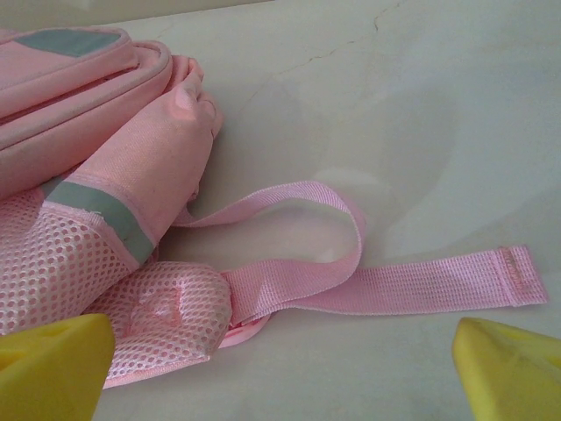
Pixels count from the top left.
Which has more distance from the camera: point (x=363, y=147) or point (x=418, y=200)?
Point (x=363, y=147)
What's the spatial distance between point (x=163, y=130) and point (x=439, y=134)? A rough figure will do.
About 6 inches
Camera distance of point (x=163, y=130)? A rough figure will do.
About 6 inches
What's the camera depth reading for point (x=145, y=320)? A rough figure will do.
About 6 inches
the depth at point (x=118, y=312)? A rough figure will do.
About 6 inches
